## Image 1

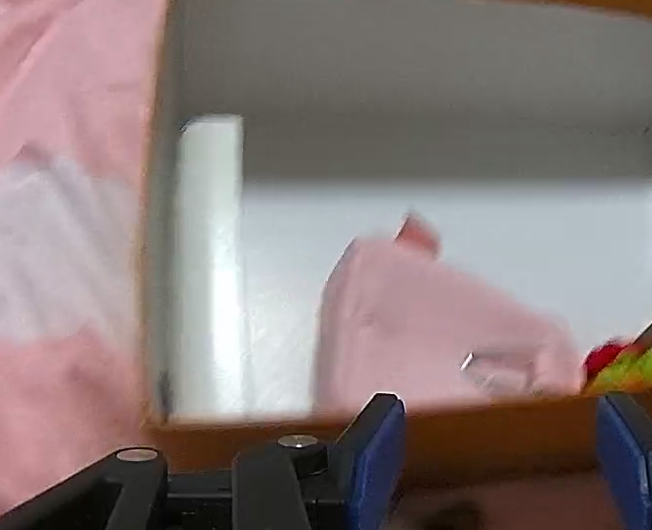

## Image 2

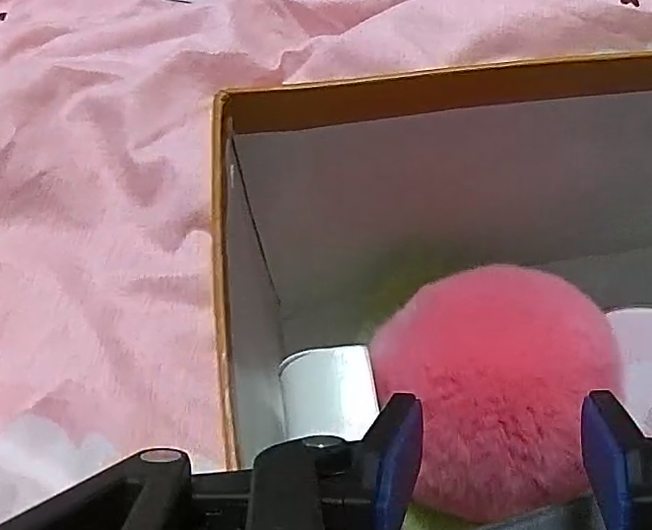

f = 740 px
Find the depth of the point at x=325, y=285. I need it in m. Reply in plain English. The point at x=325, y=285 sits about 0.275 m away.
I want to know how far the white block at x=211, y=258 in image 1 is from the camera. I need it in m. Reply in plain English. Somewhere near 0.301 m.
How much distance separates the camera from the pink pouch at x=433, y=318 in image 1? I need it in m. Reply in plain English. Estimated at 0.304 m.
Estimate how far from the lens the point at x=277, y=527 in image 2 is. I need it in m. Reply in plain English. Close to 0.083 m.
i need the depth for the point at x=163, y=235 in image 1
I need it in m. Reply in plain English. Around 0.301 m.
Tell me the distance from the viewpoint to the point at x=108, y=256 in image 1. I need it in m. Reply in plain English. It's roughly 0.323 m from the lens.
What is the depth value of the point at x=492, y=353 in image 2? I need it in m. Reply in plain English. Depth: 0.201 m.
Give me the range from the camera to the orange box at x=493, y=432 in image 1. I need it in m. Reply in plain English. The camera is 0.244 m from the orange box at x=493, y=432 in image 1.
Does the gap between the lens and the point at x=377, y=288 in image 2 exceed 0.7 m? No
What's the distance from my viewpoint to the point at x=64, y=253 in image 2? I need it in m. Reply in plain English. 0.289 m from the camera.
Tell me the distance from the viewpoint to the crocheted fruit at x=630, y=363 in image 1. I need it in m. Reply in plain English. It's about 0.314 m away.
